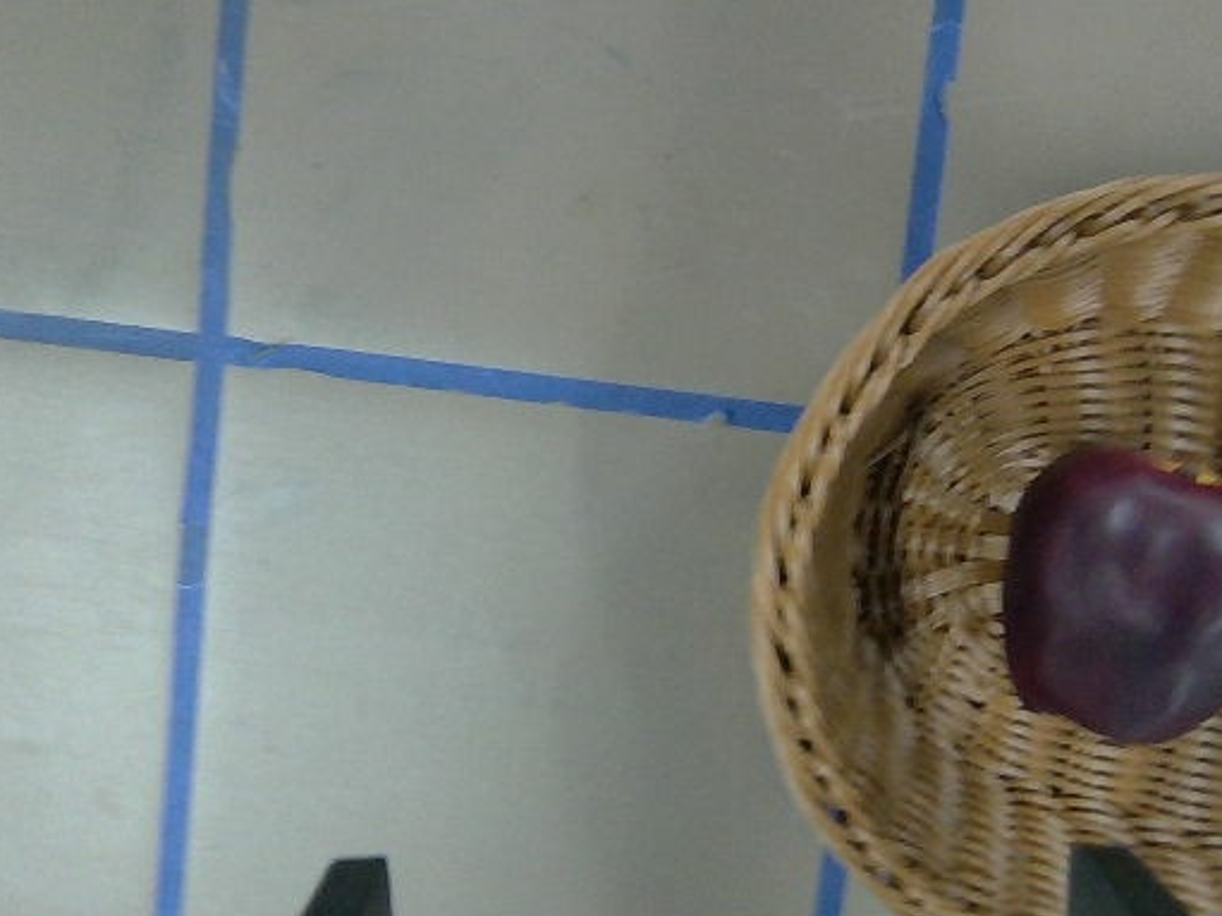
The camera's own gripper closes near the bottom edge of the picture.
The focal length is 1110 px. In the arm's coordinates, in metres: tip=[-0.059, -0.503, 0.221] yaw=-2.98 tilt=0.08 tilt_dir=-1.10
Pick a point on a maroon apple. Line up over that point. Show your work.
Maroon apple: pixel (1149, 577)
Where the gripper would land: (698, 627)
Offset right in the picture ≈ 0.122 m
Offset up in the picture ≈ 0.024 m
Picture right, in the arm's axes = (cos(yaw), sin(yaw)) = (cos(-2.98), sin(-2.98)) = (-0.987, -0.161)
Picture up, in the arm's axes = (-sin(yaw), cos(yaw)) = (0.161, -0.987)
Move = offset right * picture right + offset up * picture up = 0.122 * (-0.987, -0.161) + 0.024 * (0.161, -0.987) = (-0.117, -0.043) m
Goal = tip + move = (-0.059, -0.503) + (-0.117, -0.043) = (-0.176, -0.546) m
Length of the move = sqrt((-0.117)^2 + (-0.043)^2) = 0.125 m
Lined up to begin with (within 0.02 m)? 0.125 >= 0.02, so no
